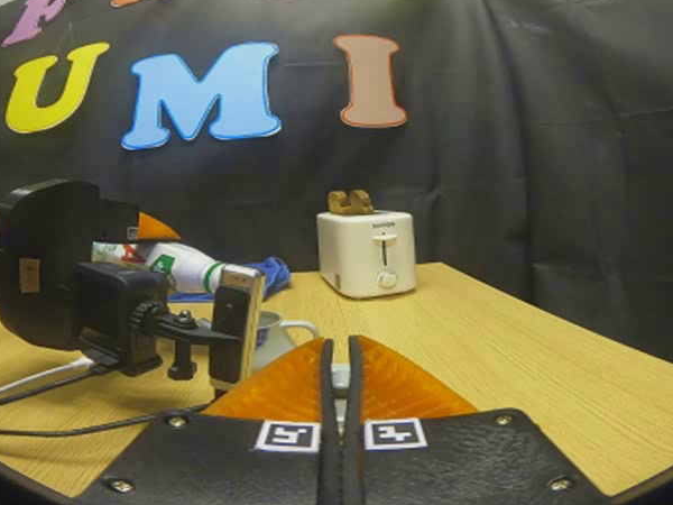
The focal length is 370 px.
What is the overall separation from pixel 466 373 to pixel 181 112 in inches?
27.86

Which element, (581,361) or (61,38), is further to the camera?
(61,38)

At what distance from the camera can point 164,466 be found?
54 mm

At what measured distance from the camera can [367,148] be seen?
704 millimetres

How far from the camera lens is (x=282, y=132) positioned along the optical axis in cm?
66.8

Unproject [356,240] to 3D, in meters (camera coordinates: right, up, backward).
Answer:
(0.028, 0.019, -0.514)

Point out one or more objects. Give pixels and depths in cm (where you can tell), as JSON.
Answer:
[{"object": "white toaster", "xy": [367, 251], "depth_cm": 51.6}, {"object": "teapot lid", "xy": [338, 376], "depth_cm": 11.3}, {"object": "bottle", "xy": [175, 263]}]

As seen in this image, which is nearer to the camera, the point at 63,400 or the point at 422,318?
the point at 63,400

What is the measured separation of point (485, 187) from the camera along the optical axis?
27.58 inches

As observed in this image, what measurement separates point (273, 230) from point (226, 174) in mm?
158

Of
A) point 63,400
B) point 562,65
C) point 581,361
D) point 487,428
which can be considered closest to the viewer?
point 487,428

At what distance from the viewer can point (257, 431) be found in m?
0.072

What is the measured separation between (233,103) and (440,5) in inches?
25.08

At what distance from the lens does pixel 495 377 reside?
0.265m

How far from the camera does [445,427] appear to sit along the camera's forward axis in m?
0.073

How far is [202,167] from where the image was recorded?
0.654 m

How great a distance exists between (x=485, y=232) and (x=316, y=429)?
719 millimetres

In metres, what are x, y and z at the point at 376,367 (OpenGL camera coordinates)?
(0.014, -0.045, -0.116)
